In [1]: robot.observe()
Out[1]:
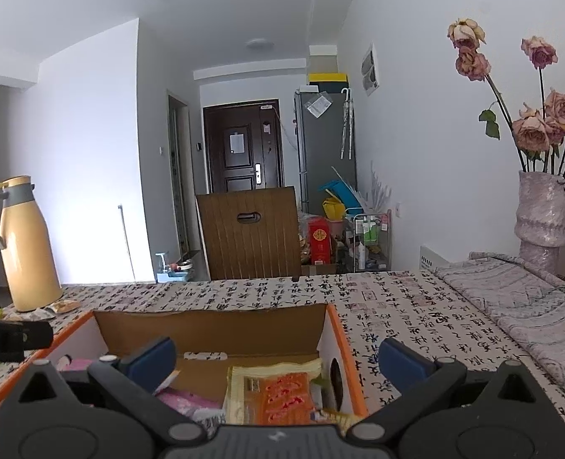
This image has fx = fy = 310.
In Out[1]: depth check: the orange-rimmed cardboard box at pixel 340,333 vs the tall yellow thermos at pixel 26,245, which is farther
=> The tall yellow thermos.
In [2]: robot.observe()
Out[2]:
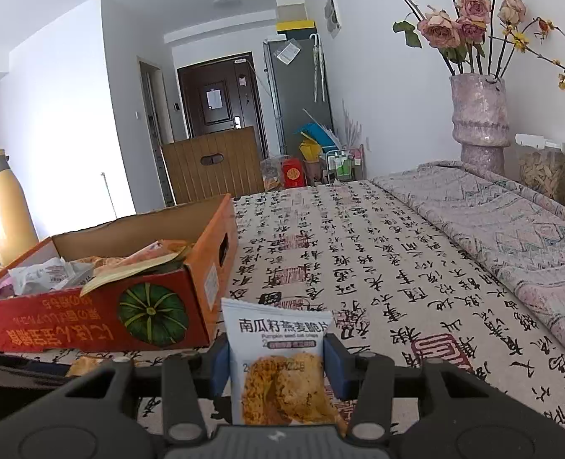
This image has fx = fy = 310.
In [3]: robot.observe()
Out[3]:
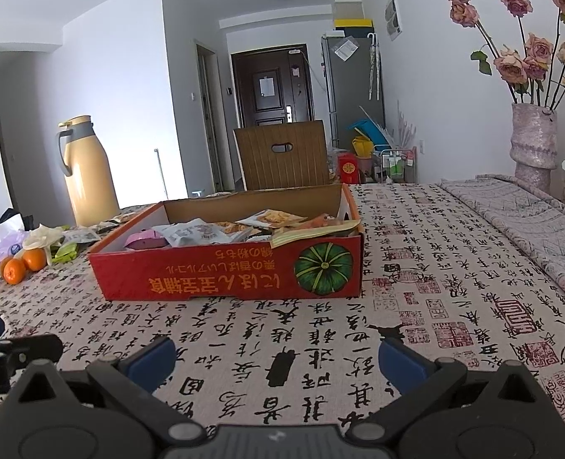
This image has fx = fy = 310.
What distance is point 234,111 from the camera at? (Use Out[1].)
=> About 4.59m.
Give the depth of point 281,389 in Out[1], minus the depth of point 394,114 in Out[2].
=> -1.09m.
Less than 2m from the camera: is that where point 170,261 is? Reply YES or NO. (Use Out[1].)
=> NO.
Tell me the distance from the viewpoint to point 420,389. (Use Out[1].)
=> About 0.07m.
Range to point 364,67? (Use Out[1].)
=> About 2.15m.
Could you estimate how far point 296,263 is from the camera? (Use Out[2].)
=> About 0.35m.
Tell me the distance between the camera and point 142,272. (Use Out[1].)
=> About 2.75m.
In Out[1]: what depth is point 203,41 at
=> About 3.21m.
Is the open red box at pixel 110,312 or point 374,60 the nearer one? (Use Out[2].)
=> The open red box at pixel 110,312.
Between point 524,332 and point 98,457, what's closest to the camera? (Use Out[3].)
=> Point 98,457.
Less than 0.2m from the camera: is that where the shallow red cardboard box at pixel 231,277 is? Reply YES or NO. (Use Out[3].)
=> NO.
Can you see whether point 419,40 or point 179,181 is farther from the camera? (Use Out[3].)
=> Point 179,181.
